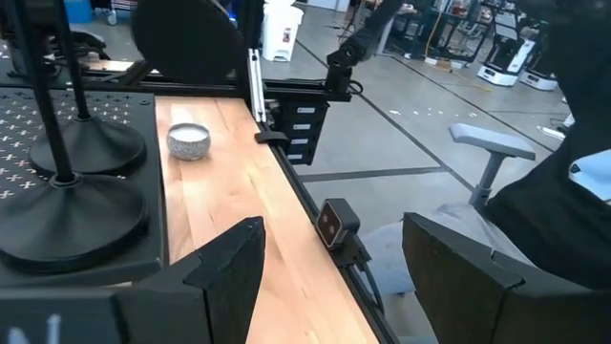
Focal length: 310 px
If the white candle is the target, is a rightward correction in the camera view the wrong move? yes
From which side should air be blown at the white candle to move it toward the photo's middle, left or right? left
